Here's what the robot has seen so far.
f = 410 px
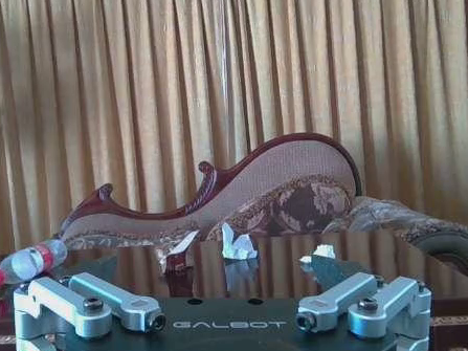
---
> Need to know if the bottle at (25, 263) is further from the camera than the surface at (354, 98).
No
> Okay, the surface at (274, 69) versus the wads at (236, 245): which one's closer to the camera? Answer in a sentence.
Of the surface at (274, 69) and the wads at (236, 245), the shallower in depth is the wads at (236, 245).
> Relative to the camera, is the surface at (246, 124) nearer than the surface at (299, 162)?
No
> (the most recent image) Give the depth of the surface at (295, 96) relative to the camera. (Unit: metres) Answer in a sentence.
The range from the camera to the surface at (295, 96) is 2.78 m.
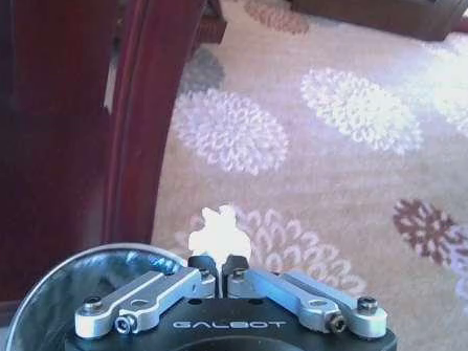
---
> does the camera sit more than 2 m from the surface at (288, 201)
No
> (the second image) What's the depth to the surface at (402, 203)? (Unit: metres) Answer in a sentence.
Measured from the camera, the surface at (402, 203) is 1.12 m away.
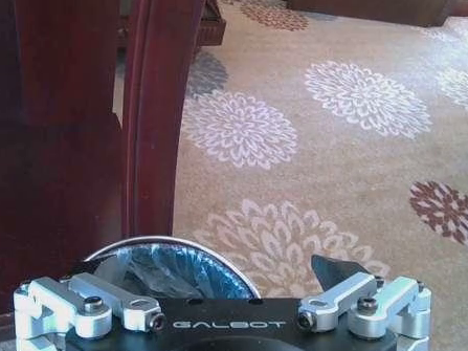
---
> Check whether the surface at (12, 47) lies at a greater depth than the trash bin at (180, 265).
Yes
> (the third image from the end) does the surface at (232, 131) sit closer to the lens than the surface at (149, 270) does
No
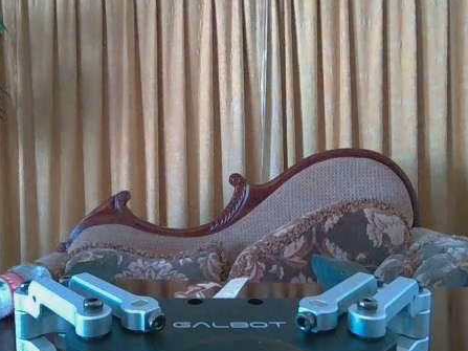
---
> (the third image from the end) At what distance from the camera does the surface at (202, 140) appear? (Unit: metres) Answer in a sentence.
From where the picture was taken, the surface at (202, 140) is about 1.03 m away.
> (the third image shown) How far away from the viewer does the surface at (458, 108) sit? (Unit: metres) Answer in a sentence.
The surface at (458, 108) sits 1.51 m from the camera.
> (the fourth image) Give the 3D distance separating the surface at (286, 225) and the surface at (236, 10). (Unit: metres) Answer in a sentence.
The segment joining the surface at (286, 225) and the surface at (236, 10) has a length of 1.40 m.
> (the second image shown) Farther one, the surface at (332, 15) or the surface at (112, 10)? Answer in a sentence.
Depth comparison of the surface at (332, 15) and the surface at (112, 10): the farther is the surface at (332, 15).
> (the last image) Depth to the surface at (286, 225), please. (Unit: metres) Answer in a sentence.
The surface at (286, 225) sits 1.77 m from the camera.
